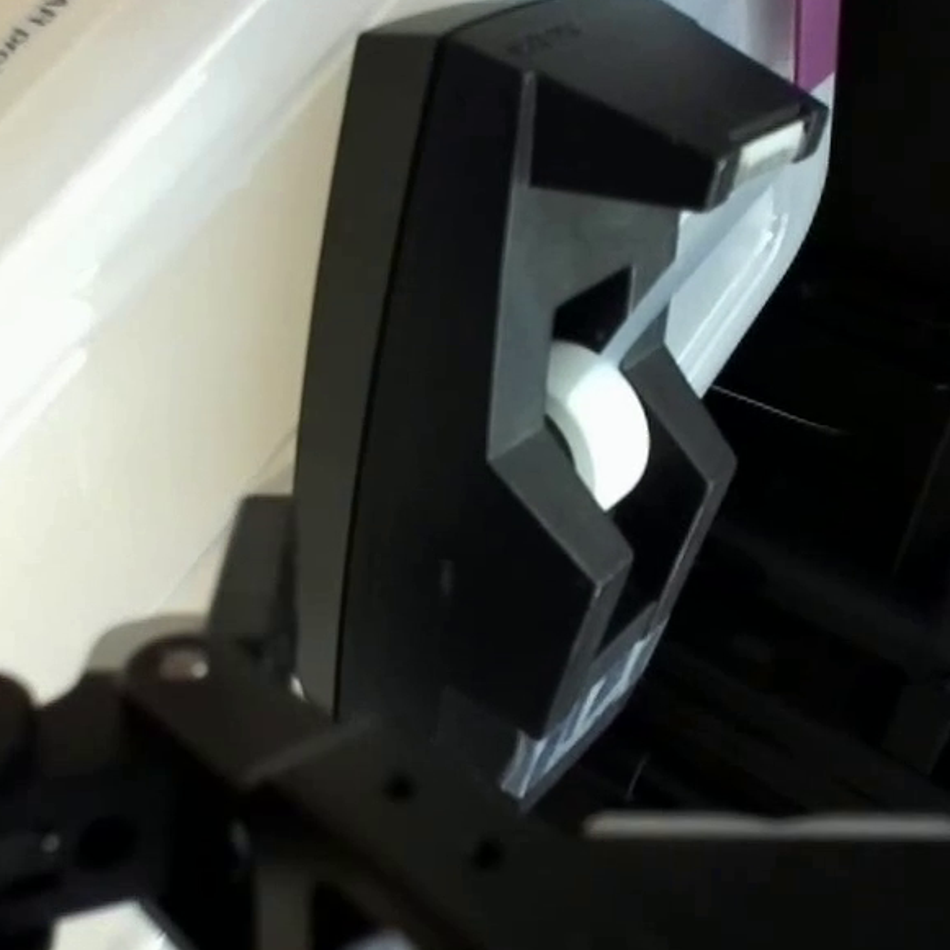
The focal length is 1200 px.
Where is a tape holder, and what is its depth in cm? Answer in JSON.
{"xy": [409, 427], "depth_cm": 21.5}
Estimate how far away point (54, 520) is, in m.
0.201
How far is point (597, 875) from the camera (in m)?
0.079
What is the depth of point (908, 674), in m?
0.764
